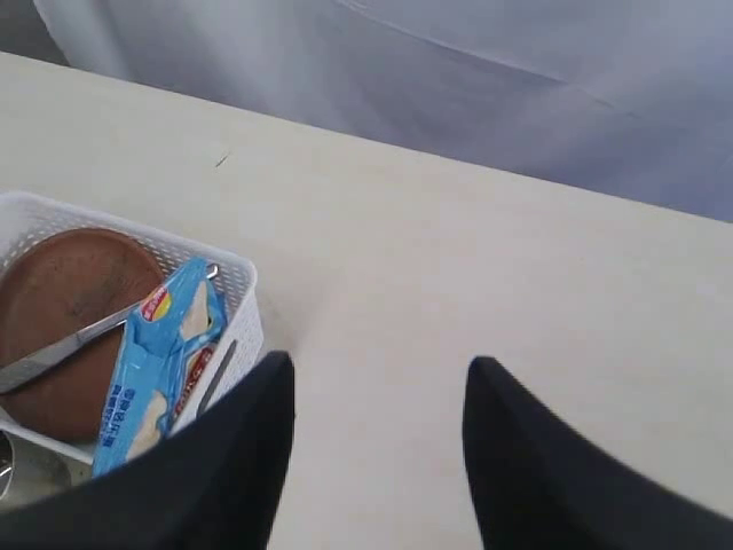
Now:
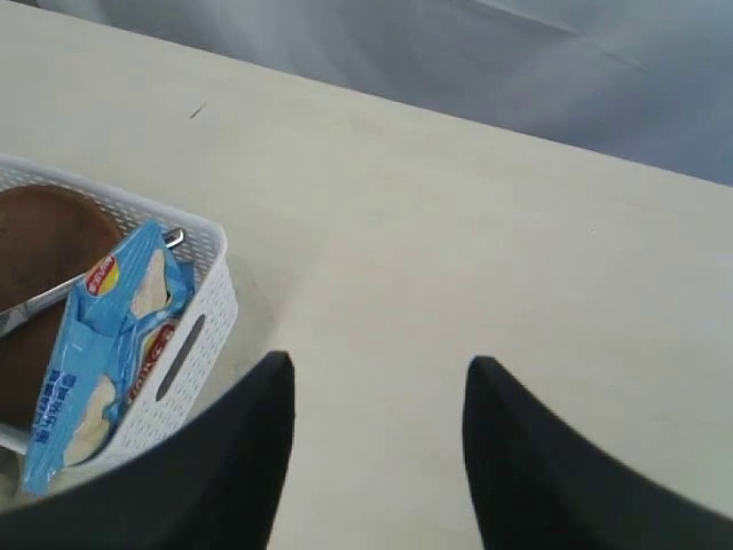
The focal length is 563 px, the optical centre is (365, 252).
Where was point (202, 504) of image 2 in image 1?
on the gripper
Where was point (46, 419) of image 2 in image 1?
[111, 427]
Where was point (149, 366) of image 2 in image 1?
[191, 385]
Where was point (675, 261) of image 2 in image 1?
[659, 288]
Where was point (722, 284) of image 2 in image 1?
[702, 308]
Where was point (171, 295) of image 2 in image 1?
[211, 320]
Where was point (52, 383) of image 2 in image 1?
[115, 396]
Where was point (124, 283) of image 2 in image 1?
[174, 310]
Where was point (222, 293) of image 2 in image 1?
[251, 321]
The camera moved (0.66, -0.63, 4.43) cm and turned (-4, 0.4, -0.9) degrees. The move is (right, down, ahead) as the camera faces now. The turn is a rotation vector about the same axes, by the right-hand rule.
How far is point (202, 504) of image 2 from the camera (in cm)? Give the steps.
Same point in image 1: it moves with the camera, so can't triangulate
Depth by eye: about 6.5 cm
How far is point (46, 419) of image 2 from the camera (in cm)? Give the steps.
Same point in image 1: (111, 427)
Lens distortion: small
With the camera's turn undone = (111, 427) rotated by (4, -0.4, 0.9) degrees = (109, 381)
Parallax in x = 109 - 46 = 63 px
Pixels from centre = 109 - 365 = -256 px
Depth = (focal length * move right - pixels from centre * move ahead) / parallax = (563 * 0.66 - (-256) * 4.43) / 63 = (371.58 - (-1134.08)) / 63 = 1505.66 / 63 = 23.9 cm
